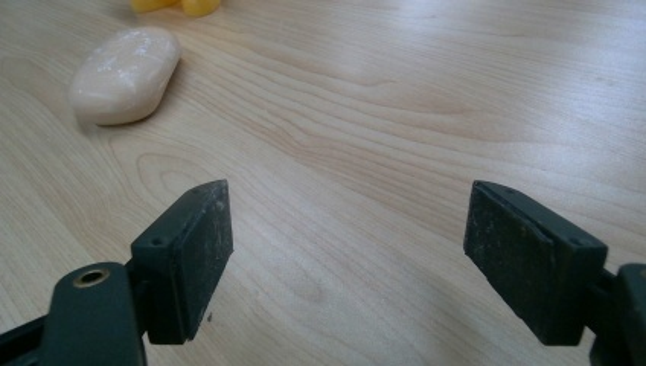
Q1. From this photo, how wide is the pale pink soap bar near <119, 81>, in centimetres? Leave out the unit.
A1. 5.2

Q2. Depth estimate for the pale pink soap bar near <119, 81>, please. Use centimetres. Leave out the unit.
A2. 18.3

